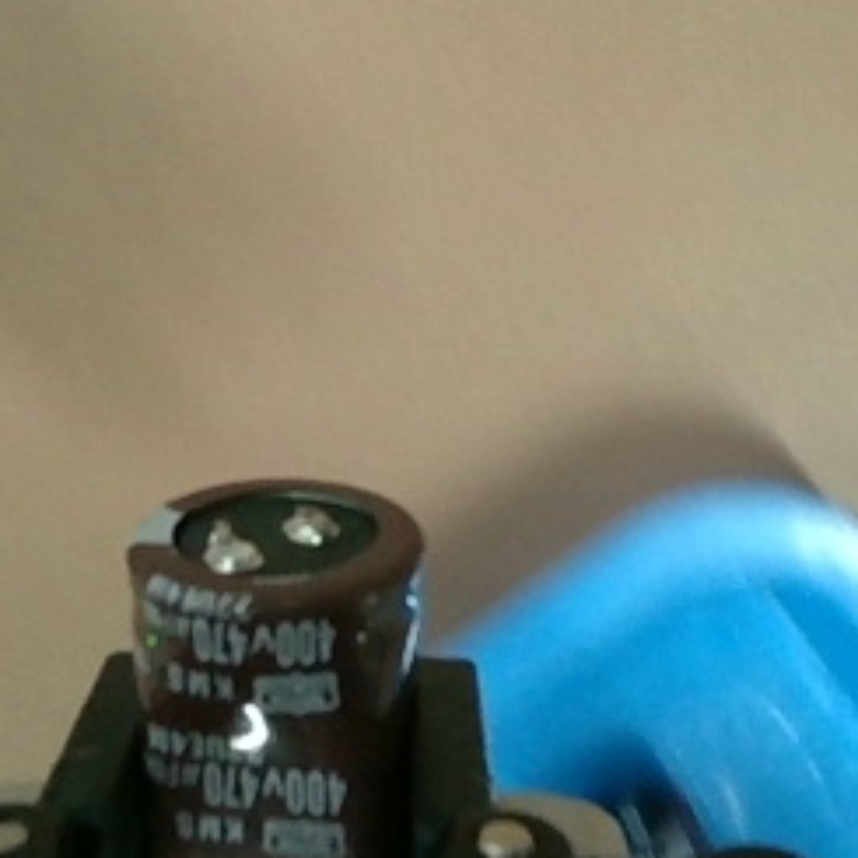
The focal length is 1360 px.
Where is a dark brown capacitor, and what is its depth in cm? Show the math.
Pixel: (264, 821)
Edge pixels: (152, 787), (407, 787)
Apparent size = 407 - 152 = 255 px
Physical size ~ 2.5 cm
Depth = focal length * physical size / apparent size = 1360 * 2.5 / 255 = 13.3 cm
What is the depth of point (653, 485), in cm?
27.5
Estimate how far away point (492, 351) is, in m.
0.27
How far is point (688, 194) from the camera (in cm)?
26.6
